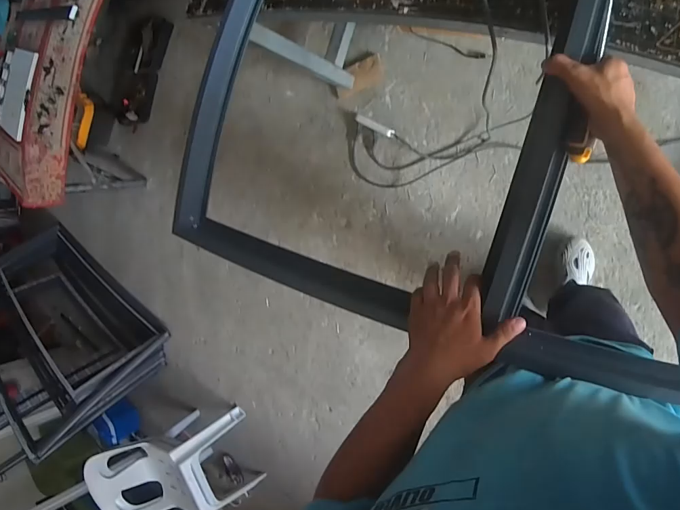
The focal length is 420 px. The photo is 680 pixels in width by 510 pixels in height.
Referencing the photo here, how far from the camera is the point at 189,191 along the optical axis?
2.225 feet

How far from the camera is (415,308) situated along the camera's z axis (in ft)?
1.545

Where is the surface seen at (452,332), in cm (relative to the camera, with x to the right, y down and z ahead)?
(11.6, 8.3, 42.4)

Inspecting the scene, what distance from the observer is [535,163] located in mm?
413

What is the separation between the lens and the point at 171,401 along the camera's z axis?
2.258 metres

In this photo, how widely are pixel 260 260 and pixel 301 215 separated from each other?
0.951 meters

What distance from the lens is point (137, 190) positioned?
1994 mm

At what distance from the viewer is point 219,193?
1.742m

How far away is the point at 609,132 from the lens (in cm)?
33.1

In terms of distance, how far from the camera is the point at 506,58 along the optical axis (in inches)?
44.35

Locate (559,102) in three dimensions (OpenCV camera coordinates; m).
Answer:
(0.237, -0.171, 0.395)

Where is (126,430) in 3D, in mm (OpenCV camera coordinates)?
(-1452, 1102, 2277)

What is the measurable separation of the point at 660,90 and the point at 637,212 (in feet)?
3.196

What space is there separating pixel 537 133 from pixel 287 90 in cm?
128.8

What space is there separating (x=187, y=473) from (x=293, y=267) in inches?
57.51

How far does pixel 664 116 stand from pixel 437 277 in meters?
0.999

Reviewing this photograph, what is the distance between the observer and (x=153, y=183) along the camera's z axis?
193.4cm
